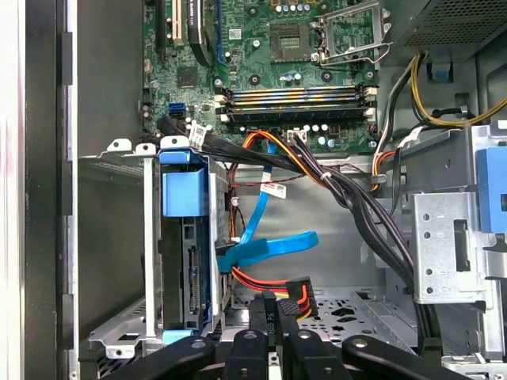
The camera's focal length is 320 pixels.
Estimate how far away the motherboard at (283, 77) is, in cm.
33.5
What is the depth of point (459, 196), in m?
0.17
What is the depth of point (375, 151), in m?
0.32
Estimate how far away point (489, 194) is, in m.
0.16
